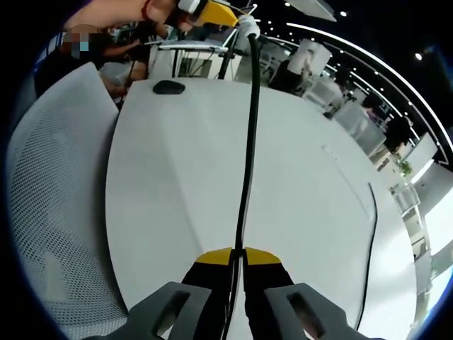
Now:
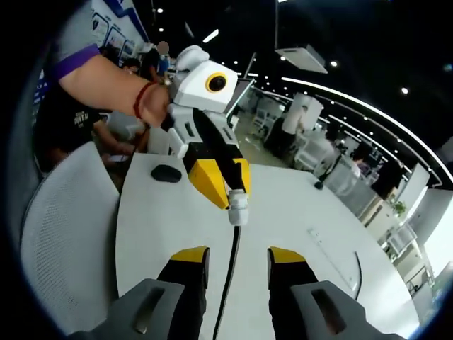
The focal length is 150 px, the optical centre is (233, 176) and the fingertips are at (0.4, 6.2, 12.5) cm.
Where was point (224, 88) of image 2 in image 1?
out of view
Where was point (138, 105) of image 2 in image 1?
[146, 7]
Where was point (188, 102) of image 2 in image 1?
out of view
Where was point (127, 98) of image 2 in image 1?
[133, 8]
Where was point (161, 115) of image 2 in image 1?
[169, 8]
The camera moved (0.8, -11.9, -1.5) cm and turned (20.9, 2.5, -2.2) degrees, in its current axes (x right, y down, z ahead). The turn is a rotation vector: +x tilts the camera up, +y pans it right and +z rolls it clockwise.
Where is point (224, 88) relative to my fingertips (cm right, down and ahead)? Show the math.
Match in image 1: out of view, so can't triangulate
Depth ~ 16.2 cm
Right of the camera ~ -1.1 cm
Down from the camera ~ -10.9 cm
Offset = (right, down, depth) - fingertips = (-1.1, -10.9, 16.2) - (0.4, 6.2, 12.5) = (-1.5, -17.1, 3.7) cm
Between the fingers? no
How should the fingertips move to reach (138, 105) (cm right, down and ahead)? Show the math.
Match in image 1: (146, 7)
Lens distortion: too large to triangulate
Depth ~ 18.4 cm
Right of the camera ~ -15.1 cm
Down from the camera ~ -11.3 cm
Offset = (right, down, depth) - fingertips = (-15.1, -11.3, 18.4) - (0.4, 6.2, 12.5) = (-15.5, -17.5, 5.9) cm
Between the fingers? no
